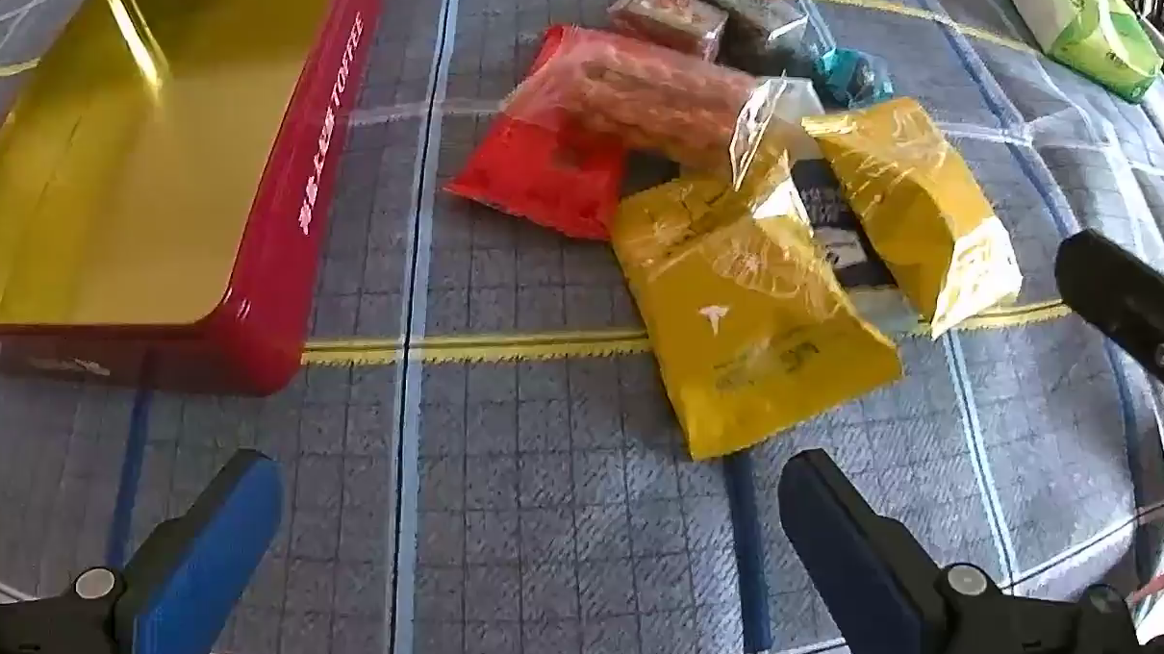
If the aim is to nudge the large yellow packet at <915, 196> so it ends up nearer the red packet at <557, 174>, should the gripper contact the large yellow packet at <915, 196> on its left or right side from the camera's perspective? Right.
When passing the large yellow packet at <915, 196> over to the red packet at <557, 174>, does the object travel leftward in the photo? Yes.
